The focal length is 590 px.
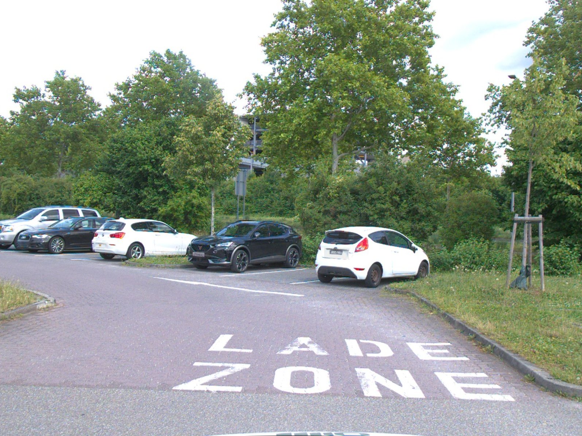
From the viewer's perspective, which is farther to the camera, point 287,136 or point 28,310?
point 287,136

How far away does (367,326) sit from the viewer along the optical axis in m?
8.87

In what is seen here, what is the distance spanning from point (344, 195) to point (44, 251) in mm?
12908

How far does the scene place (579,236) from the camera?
64.0 ft

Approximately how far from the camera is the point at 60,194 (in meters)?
39.8

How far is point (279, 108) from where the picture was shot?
132ft

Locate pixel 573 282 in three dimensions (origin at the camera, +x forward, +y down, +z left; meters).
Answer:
(13.07, 1.38, -6.30)

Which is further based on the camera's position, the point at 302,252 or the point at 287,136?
the point at 287,136

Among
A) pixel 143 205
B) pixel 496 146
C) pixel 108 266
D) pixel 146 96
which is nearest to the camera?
pixel 108 266

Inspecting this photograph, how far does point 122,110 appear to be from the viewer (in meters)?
41.4

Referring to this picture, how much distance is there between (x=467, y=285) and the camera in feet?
40.5

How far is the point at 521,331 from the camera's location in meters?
7.68

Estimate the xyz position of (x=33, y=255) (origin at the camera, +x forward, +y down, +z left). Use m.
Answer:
(22.17, 1.35, 9.71)

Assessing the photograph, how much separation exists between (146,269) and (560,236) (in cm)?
1370

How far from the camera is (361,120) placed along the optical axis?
3309 centimetres

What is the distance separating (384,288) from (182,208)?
1934 centimetres

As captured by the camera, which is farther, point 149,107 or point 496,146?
point 496,146

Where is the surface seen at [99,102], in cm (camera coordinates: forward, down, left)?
(5395, -1012, 1757)

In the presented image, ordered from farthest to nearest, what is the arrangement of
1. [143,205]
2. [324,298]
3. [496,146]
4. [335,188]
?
[496,146], [143,205], [335,188], [324,298]

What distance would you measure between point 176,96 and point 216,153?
22397mm

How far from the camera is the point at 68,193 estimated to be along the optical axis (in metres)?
40.0

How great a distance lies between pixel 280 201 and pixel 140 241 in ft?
186

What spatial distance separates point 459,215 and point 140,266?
12240mm
